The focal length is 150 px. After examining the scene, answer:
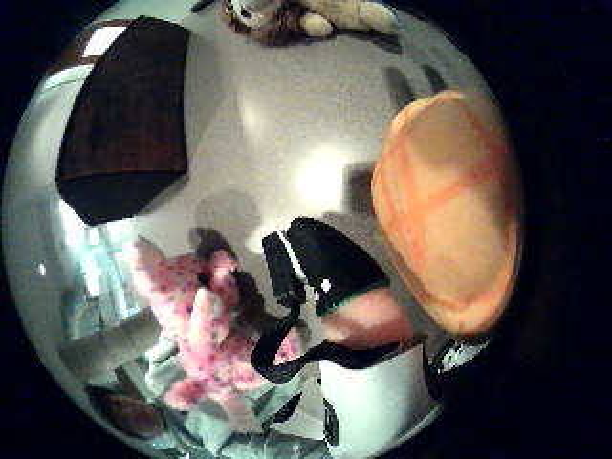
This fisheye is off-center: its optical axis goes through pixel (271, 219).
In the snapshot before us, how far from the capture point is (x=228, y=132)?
11.4cm

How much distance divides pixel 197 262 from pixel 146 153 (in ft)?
0.398

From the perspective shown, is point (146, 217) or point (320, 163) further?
point (146, 217)

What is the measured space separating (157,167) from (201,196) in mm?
55

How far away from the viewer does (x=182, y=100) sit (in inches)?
5.42

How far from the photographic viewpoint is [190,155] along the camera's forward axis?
0.145m

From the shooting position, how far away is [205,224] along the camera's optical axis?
0.152 meters

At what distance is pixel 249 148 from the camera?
107mm

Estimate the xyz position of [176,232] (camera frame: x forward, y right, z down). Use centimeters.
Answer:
(19.4, -13.9, 1.9)

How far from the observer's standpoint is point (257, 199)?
0.370 feet

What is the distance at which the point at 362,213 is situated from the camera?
7.9 cm

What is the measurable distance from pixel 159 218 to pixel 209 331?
8.80 inches

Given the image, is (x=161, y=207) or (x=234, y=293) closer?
(x=234, y=293)

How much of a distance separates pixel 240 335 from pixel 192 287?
59 mm

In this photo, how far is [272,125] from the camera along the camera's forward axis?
0.094 metres

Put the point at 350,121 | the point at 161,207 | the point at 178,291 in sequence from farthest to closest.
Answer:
the point at 161,207 > the point at 178,291 > the point at 350,121

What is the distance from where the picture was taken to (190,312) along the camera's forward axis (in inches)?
3.68

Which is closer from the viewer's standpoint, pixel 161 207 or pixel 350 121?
pixel 350 121

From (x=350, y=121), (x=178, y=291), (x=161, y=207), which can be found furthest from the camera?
(x=161, y=207)

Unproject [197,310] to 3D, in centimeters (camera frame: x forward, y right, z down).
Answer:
(8.8, -5.3, 6.6)

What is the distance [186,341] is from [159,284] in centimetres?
5.5

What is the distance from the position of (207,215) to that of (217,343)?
4.65 inches

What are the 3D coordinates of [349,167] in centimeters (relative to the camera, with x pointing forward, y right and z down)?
(7.7, 4.5, -3.0)
